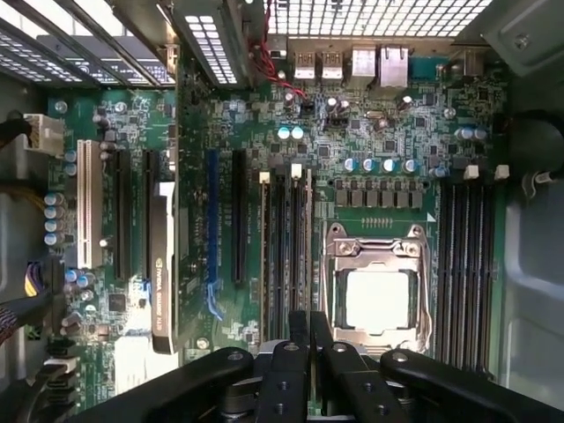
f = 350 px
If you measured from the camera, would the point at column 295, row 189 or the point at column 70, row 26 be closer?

the point at column 70, row 26

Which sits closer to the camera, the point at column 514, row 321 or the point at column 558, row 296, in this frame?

the point at column 558, row 296

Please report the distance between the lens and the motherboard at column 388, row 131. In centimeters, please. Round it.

24 cm

